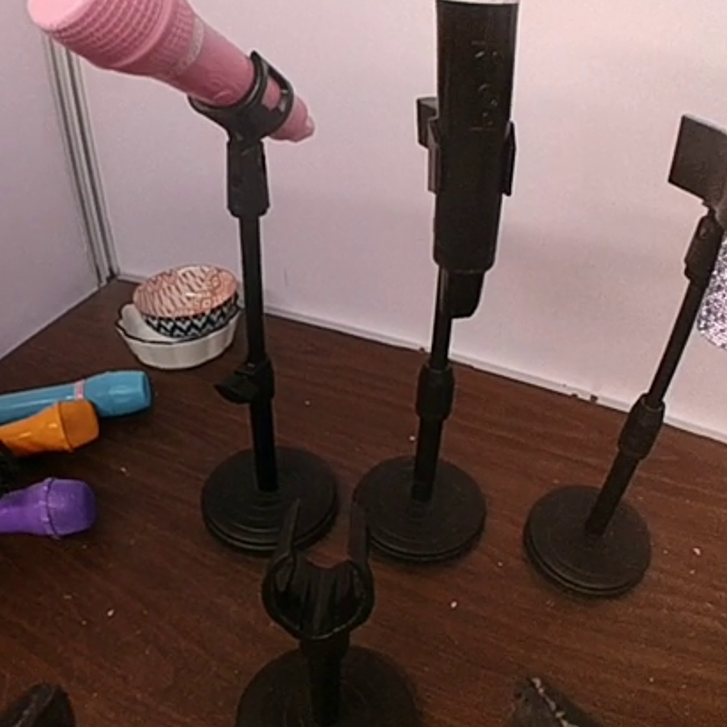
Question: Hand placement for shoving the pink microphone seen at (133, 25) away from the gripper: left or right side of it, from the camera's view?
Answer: right

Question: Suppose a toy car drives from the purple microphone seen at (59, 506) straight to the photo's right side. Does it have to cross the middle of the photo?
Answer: yes

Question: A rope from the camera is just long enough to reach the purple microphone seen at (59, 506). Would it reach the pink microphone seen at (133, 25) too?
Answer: yes

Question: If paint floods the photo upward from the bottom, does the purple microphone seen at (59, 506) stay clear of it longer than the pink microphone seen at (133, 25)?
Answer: no

